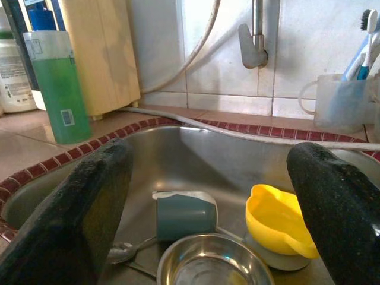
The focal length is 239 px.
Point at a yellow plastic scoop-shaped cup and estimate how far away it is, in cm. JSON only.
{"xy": [279, 220], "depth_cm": 38.4}
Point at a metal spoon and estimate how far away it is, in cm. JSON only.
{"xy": [128, 251], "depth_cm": 38.4}
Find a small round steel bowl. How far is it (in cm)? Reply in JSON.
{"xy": [210, 261], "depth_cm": 34.4}
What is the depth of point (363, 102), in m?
0.344
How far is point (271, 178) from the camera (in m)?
0.420
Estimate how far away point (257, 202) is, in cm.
39.9
